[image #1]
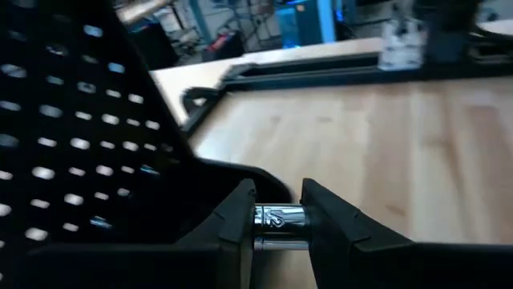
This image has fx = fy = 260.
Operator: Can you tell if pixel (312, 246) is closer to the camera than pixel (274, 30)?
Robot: Yep.
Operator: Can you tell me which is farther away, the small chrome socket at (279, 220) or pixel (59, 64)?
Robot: Pixel (59, 64).
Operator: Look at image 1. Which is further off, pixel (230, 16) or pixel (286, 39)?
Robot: Pixel (230, 16).
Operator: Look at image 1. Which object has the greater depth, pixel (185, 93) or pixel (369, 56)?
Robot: Pixel (185, 93).
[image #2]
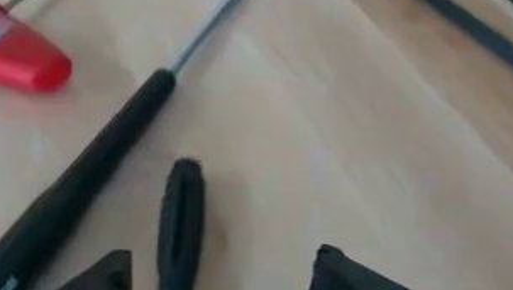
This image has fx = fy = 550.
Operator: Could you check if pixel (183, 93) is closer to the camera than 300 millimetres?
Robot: Yep.
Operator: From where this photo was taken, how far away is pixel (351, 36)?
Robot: 201 millimetres.
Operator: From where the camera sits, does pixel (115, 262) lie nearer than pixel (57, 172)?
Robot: Yep.
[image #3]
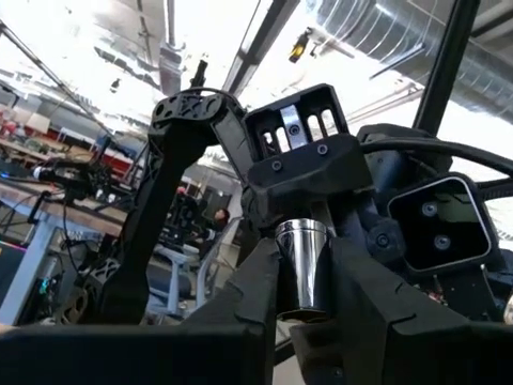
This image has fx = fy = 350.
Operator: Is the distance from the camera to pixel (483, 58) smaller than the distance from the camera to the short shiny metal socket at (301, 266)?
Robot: Nope.
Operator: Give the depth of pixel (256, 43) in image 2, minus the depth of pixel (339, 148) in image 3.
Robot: 26 millimetres.
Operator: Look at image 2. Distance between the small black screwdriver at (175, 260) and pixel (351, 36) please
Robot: 108 millimetres.
